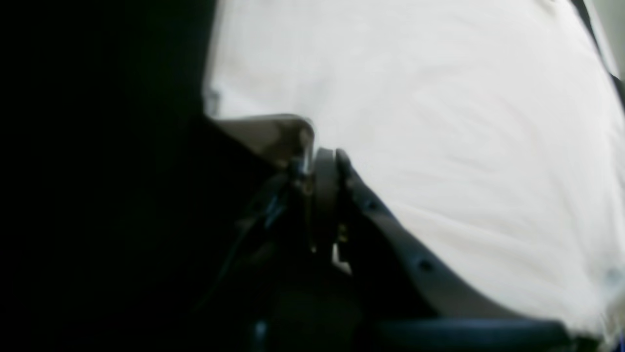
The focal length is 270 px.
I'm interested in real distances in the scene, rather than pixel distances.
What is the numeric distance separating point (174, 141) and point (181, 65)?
0.049m

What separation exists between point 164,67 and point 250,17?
0.232 feet

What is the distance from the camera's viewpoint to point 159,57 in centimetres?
16.0

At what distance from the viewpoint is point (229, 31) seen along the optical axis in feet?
0.590

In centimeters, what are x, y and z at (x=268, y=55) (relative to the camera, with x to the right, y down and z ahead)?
(-3.4, -8.6, 18.6)

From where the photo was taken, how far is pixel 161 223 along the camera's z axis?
148mm

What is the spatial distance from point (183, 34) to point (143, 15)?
0.078 feet

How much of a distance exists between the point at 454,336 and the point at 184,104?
17.3 centimetres

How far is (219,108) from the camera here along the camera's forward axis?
0.169m

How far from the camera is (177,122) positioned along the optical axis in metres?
0.158

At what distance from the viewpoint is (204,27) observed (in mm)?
173

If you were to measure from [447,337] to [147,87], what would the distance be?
183 mm

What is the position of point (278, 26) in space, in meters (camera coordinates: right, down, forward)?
(-0.029, -0.113, 0.196)

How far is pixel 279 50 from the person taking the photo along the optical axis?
7.52 inches

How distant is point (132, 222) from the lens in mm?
142

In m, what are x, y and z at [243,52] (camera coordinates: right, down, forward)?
(-0.051, -0.087, 0.181)

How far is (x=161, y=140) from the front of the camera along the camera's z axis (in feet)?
0.504

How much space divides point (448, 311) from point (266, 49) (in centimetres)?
19.0
